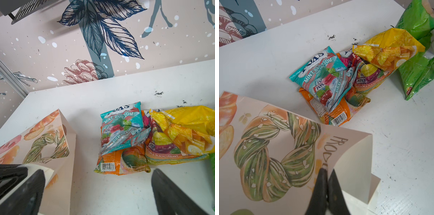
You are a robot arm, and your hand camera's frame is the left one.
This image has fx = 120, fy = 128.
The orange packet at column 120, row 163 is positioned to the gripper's right.
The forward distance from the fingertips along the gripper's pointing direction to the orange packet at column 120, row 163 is 13 centimeters.
